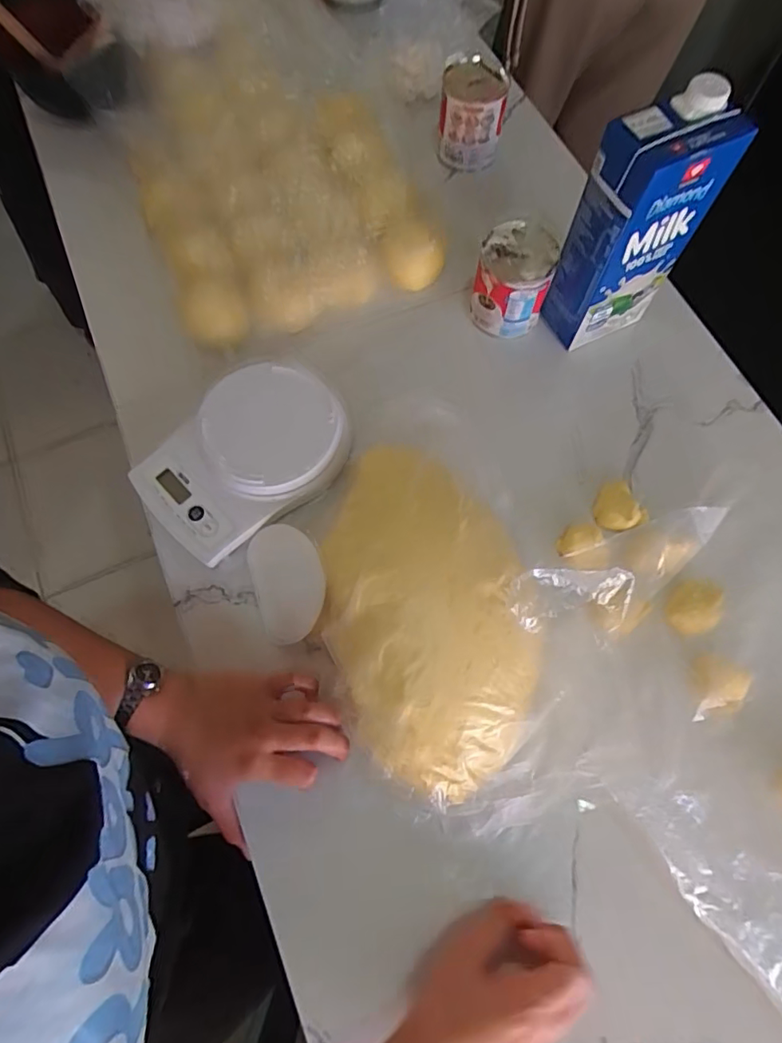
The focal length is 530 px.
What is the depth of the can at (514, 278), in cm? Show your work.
Endpoints: (530, 220), (493, 337)
Actual size ≈ 12.1 cm
Apparent size = √((530 - 493)² + (337 - 220)²) = 123 px
Distance = focal length · actual size / apparent size = 530 · 12.1 / 123 = 52.1 cm
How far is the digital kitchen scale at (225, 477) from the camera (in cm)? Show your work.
Endpoints: (171, 535), (325, 382)
Actual size ≈ 19.9 cm
Apparent size = √((325 - 171)² + (535 - 382)²) = 217 px
Distance = focal length · actual size / apparent size = 530 · 19.9 / 217 = 48.6 cm
